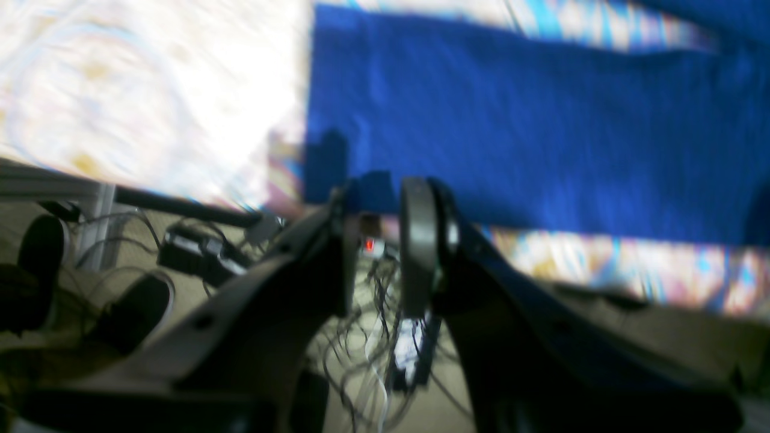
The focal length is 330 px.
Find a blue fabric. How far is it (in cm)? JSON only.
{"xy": [584, 140], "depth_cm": 18.9}
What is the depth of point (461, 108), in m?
0.180
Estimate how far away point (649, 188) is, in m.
0.196
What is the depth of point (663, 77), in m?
0.193
